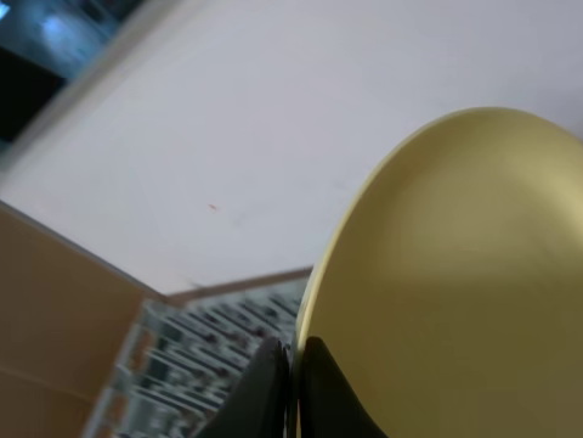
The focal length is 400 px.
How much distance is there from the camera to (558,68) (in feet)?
0.915

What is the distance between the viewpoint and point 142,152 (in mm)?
465

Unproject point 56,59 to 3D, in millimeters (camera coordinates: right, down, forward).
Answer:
(-272, -185, 450)

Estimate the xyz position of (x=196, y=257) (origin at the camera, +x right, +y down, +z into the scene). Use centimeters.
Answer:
(-15.5, 6.2, 63.9)

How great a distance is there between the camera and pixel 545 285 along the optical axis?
16.3 cm

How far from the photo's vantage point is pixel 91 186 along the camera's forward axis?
54.6 centimetres

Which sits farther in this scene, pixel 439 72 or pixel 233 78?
pixel 233 78

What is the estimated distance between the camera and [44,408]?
0.610 metres

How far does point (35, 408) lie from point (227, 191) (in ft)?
1.549

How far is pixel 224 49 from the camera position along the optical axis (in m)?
0.334

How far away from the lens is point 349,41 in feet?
0.985

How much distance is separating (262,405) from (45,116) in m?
0.556

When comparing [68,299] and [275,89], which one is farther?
[68,299]

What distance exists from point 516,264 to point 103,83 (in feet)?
1.326

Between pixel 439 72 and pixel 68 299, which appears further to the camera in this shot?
pixel 68 299

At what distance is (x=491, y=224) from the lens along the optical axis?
157 millimetres

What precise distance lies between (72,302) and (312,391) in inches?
28.52
